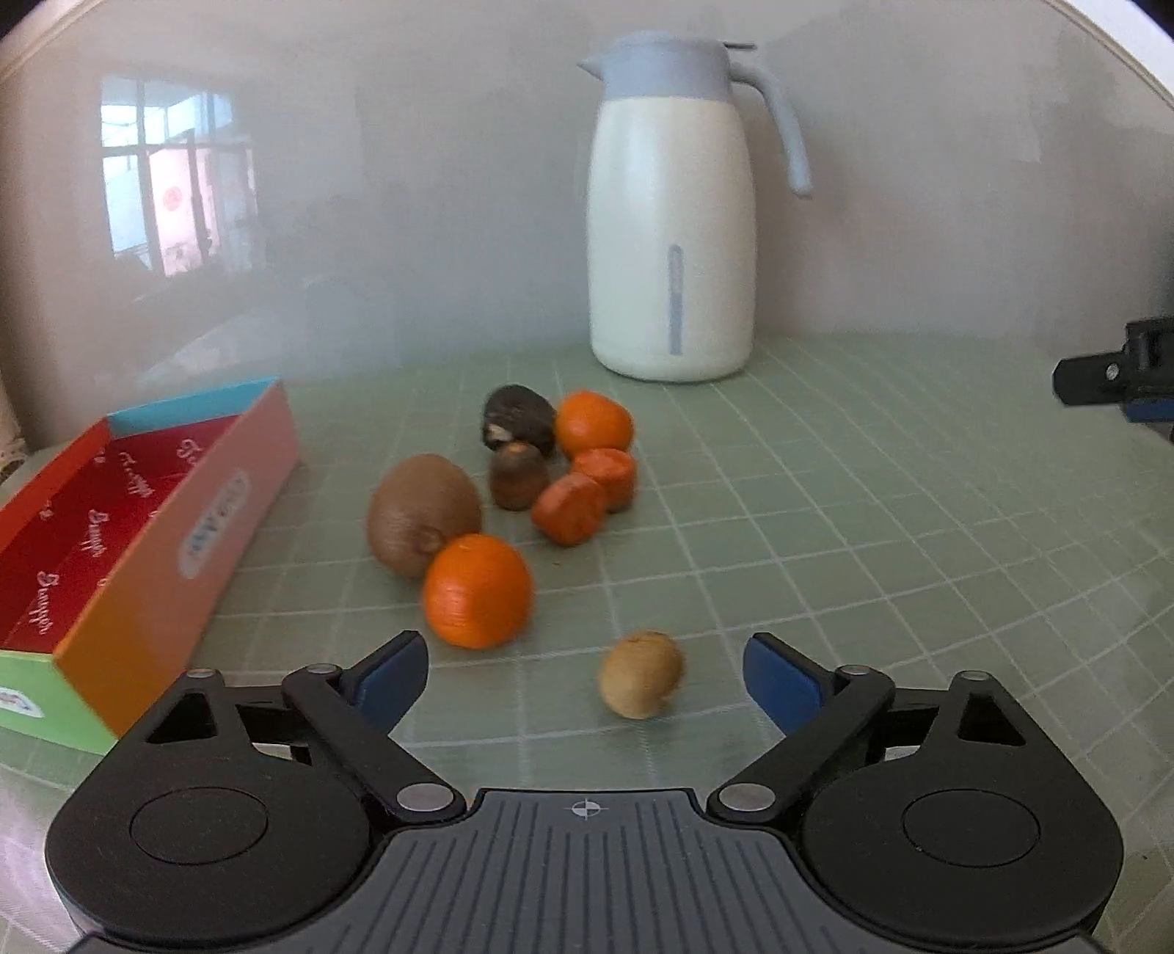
will need to grip the orange mandarin near x=478, y=591, how wide is it
40 mm or so.
How much is the width of the small tan kiwi near x=640, y=674?
I'd put it at 24 mm.
Let me know the depth of the open colourful box near x=184, y=514.
Maybe 195 mm.
Is it the large brown kiwi near x=423, y=513 or the small tan kiwi near x=640, y=674 that's closer to the camera?
The small tan kiwi is in front.
How far does the camera sit from the orange mandarin near x=478, y=591?
182 mm, roughly.
